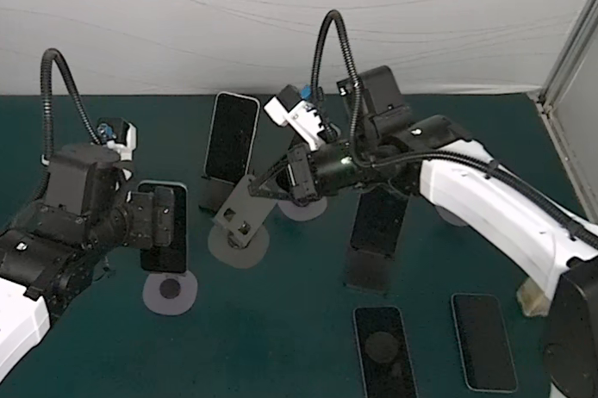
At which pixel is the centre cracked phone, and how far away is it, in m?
(386, 366), 0.901 m
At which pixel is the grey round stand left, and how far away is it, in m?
(168, 292), 0.976 m
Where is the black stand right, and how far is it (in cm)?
(359, 273), 101.1 cm
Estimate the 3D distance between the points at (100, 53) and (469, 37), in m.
0.68
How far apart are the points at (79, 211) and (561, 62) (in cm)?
102.0
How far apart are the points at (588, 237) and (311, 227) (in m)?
0.59
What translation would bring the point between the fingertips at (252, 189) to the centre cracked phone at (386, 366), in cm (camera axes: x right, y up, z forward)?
19.5, -25.7, 7.3
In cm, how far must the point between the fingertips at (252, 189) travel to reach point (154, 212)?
15.5
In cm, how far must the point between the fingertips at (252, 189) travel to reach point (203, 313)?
23.8
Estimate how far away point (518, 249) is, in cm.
55.9
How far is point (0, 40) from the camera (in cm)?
114.5
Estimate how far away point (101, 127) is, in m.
0.68
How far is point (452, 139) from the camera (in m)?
0.65
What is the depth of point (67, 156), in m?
0.59
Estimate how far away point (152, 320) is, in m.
0.96
